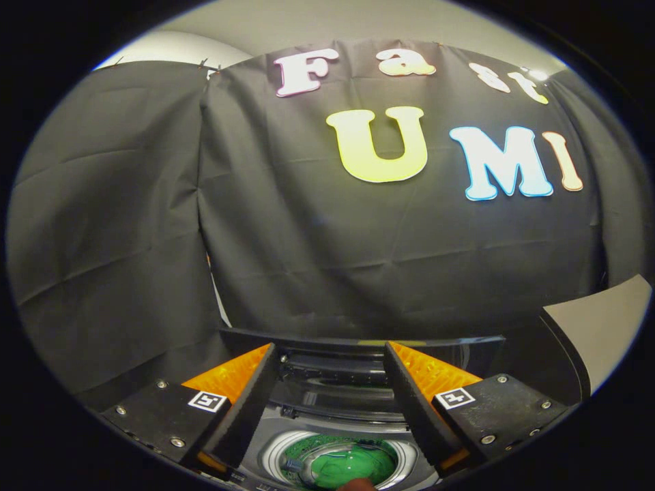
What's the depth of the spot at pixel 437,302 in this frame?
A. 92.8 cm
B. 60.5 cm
B
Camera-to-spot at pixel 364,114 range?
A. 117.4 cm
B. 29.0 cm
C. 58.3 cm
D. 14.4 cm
C
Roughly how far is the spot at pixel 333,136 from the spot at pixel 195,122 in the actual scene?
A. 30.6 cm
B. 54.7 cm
B
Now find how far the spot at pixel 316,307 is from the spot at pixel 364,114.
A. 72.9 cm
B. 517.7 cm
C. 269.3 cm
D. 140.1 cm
A
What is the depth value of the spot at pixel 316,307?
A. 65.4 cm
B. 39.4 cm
A
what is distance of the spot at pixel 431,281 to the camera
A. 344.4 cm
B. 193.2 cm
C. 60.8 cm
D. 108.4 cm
C
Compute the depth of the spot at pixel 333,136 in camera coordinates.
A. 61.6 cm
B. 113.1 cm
A
